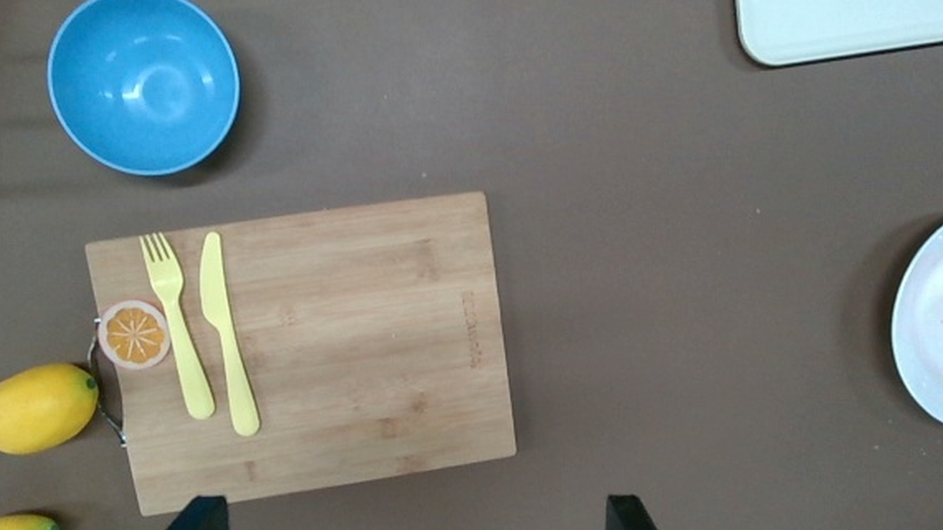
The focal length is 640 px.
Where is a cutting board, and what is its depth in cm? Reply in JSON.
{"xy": [355, 344], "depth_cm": 54.9}
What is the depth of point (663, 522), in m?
0.610
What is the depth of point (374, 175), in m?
0.547
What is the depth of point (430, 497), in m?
0.583
